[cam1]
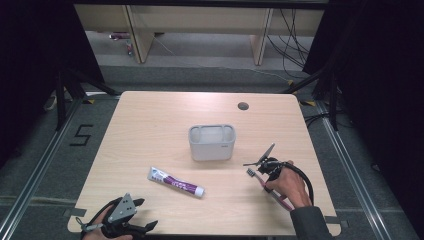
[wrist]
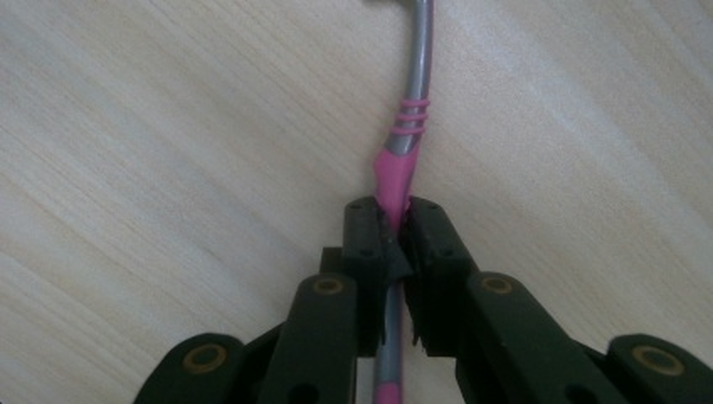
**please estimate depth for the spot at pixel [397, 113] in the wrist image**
0.102 m

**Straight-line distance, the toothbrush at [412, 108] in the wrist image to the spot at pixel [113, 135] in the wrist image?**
0.090 m

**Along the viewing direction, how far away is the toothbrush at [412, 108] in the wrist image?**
0.095 m

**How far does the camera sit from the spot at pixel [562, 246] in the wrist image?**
0.115 m

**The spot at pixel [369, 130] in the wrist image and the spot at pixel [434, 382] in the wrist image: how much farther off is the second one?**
0.021 m

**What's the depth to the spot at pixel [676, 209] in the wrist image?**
0.111 m

